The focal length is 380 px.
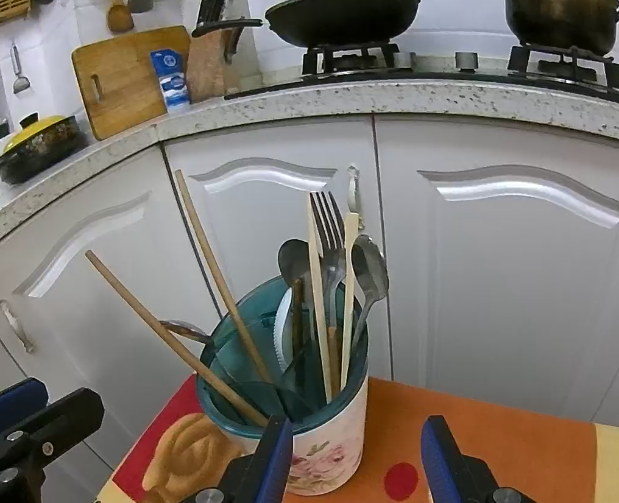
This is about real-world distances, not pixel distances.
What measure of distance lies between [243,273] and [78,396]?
27.42 inches

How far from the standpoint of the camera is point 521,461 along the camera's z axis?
0.791ft

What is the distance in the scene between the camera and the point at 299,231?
678mm

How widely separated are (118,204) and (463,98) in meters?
0.607

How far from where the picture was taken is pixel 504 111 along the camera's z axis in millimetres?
390

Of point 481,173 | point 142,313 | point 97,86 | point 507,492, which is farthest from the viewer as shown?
point 97,86

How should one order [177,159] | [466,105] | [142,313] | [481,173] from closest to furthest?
[142,313], [466,105], [481,173], [177,159]

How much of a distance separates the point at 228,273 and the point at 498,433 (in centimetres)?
67.9

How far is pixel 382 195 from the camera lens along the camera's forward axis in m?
0.564

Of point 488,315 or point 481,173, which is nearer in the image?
point 481,173

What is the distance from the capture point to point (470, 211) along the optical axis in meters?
0.502

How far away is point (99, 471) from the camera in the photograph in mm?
596

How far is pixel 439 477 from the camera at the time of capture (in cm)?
8.3

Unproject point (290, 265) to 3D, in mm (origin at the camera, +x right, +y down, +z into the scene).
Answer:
(-14, 10, 274)

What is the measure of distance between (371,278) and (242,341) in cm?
12.4

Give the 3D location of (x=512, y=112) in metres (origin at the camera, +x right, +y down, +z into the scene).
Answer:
(0.233, -0.181, 0.386)

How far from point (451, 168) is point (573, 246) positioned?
207 mm

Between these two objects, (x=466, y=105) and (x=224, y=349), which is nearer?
(x=224, y=349)

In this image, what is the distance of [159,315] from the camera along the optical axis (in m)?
0.771

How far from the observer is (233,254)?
0.800m

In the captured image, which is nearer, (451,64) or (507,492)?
(507,492)

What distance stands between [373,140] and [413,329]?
0.352 m

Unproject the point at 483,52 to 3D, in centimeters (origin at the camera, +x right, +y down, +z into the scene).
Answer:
(42.9, -55.9, 82.4)
